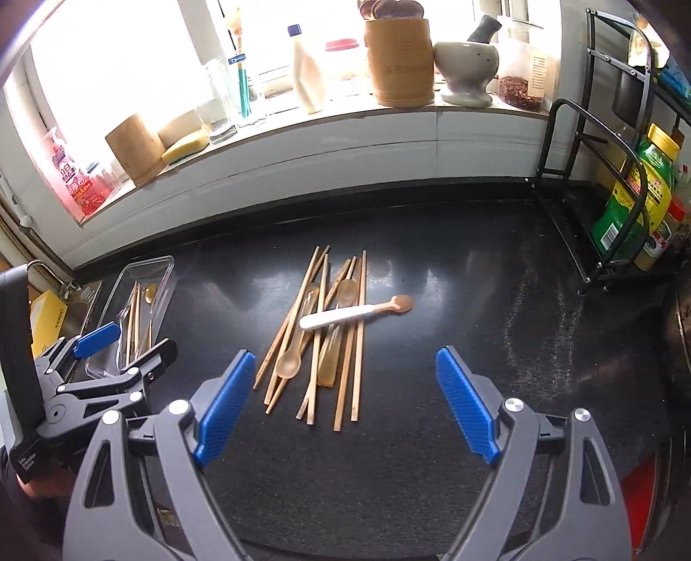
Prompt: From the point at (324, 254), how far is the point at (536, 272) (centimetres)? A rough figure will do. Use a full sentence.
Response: The direct distance between the point at (324, 254) and the point at (536, 272) works out to 33 cm.

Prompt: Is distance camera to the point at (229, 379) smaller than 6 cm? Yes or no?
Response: No

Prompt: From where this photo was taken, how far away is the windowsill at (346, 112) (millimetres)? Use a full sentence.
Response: The windowsill at (346, 112) has a depth from the camera of 328 mm.

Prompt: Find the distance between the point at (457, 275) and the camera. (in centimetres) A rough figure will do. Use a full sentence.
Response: The range from the camera to the point at (457, 275) is 35 cm.

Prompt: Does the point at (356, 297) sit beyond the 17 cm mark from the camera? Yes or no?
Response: Yes

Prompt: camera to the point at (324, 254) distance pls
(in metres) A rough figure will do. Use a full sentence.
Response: From the viewpoint of this photo, the point at (324, 254) is 0.41 m away.

